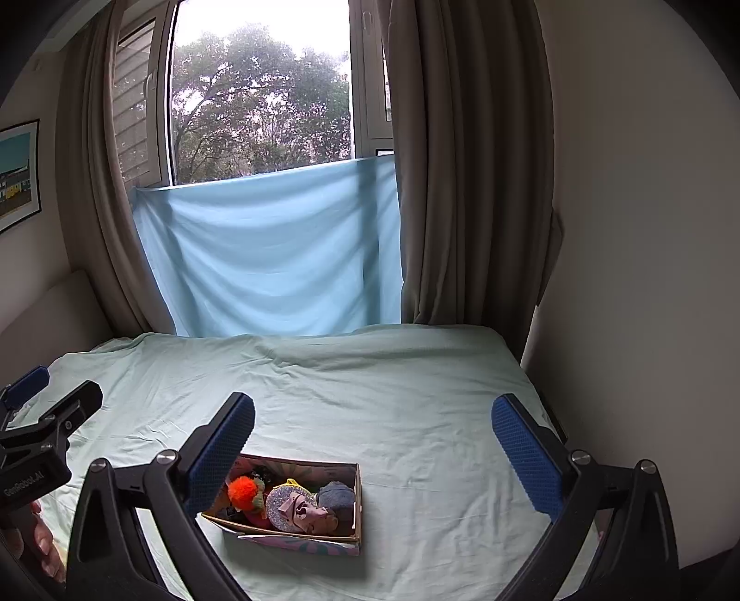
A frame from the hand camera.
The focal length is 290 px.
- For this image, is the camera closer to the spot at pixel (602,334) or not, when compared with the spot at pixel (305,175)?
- Yes
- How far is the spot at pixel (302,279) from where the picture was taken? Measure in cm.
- 108.5 centimetres
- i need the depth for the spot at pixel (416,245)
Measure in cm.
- 83.7 centimetres
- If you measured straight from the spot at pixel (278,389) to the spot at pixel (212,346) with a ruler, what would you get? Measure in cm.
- 36.6 centimetres
